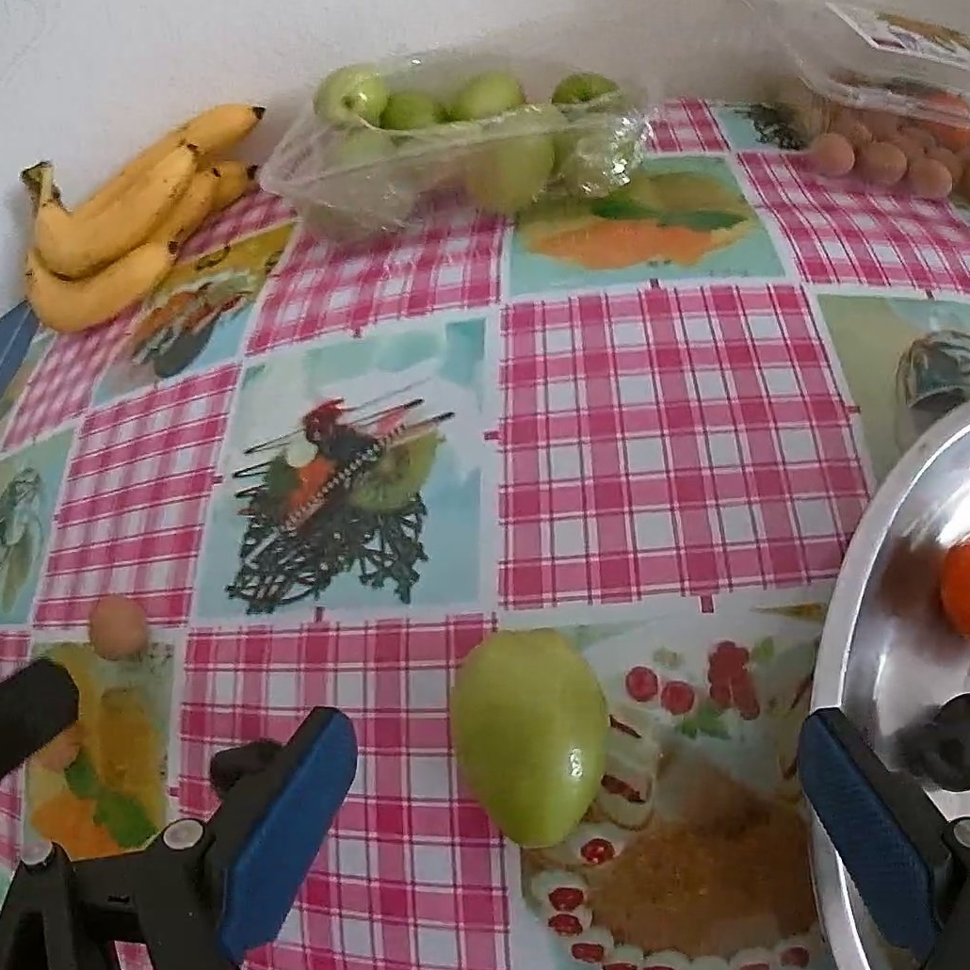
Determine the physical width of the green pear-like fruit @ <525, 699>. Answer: 1.4 inches
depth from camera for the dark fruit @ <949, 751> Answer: 4.9 inches
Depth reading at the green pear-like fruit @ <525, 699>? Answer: 5.0 inches
